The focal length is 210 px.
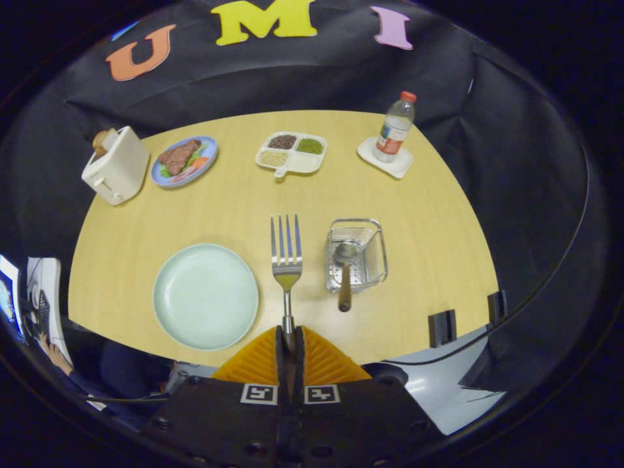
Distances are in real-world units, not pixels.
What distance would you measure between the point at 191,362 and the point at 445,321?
469mm

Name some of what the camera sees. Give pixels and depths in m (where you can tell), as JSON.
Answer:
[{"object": "wire cutlery holder", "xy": [357, 253]}, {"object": "water bottle", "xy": [394, 129]}, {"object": "pale green plate", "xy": [205, 296], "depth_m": 0.313}, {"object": "white divided dish", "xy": [292, 153], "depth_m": 0.473}, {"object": "metal fork", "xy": [285, 260]}, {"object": "cream toaster", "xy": [116, 166]}]

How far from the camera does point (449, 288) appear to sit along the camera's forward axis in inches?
13.14

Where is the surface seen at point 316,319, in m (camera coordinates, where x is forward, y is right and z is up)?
(0.315, 0.009, -0.159)

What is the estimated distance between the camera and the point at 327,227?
0.394m

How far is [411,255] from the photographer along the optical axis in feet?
1.206

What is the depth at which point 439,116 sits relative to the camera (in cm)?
72.9

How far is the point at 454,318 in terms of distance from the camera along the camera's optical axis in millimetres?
291

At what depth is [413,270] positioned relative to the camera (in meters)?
0.354

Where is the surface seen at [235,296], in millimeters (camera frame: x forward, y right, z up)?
(316, -125, -118)

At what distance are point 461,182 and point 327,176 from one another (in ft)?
3.077

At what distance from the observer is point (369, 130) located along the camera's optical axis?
0.550m

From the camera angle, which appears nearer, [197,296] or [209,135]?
[197,296]

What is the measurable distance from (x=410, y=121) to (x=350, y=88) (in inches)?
19.12

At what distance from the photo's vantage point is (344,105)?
0.725 m

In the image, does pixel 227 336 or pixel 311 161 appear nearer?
pixel 227 336

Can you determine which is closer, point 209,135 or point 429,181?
point 429,181

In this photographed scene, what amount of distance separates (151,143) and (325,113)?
2.162ft
